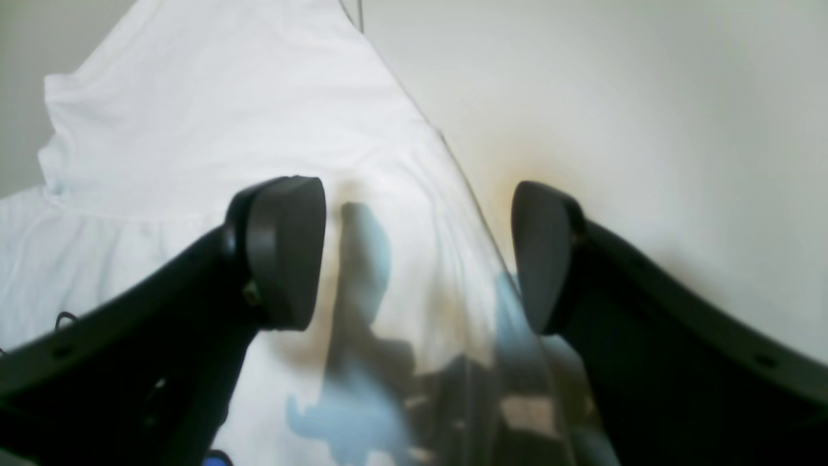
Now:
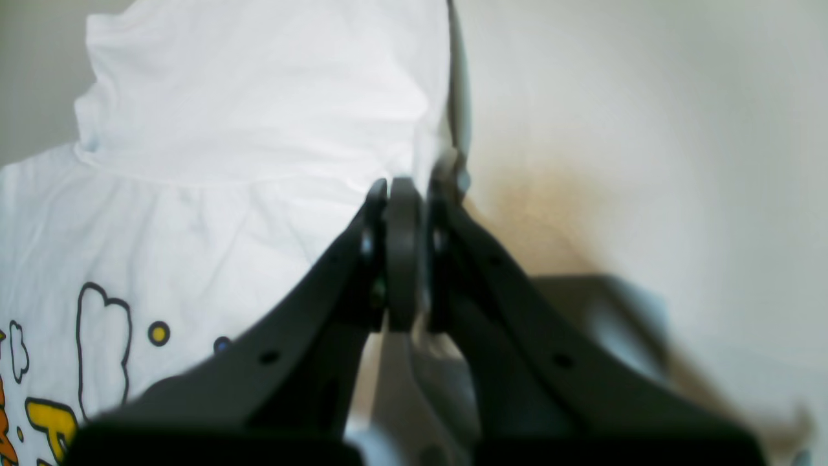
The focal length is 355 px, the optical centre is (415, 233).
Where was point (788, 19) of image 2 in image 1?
[603, 99]
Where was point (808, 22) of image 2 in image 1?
[616, 103]
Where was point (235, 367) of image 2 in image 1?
on the gripper
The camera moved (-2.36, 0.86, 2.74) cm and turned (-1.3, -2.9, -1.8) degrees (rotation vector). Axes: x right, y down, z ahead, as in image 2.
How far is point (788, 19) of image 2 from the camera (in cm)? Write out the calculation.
In image 1: (603, 99)
Lens distortion: too large to triangulate
Estimated depth ≈ 8.7 cm
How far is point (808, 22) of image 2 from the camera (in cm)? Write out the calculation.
In image 1: (616, 103)
Lens distortion: too large to triangulate
Estimated depth ≈ 8.6 cm
